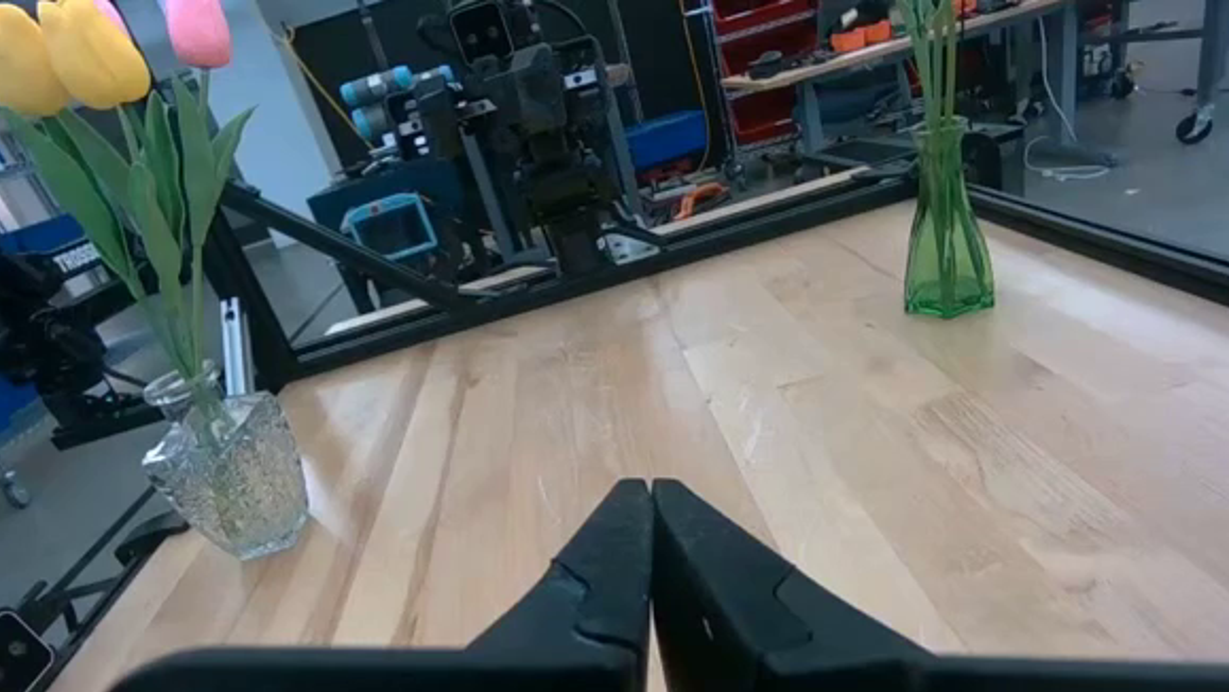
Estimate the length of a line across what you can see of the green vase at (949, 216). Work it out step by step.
Physical size ~ 12.9 cm
Edges: (949, 122), (949, 317)
Size in pixels = 317 - 122 = 195 px
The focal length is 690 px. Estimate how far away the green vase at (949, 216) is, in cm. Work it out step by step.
Depth = focal length * physical size / size in pixels = 690 * 12.9 / 195 = 45.6 cm
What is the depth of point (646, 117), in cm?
488.0
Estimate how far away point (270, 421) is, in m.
0.447
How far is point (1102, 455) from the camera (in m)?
0.321
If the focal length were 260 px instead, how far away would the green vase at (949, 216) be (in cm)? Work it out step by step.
Depth = focal length * physical size / size in pixels = 260 * 12.9 / 195 = 17.2 cm
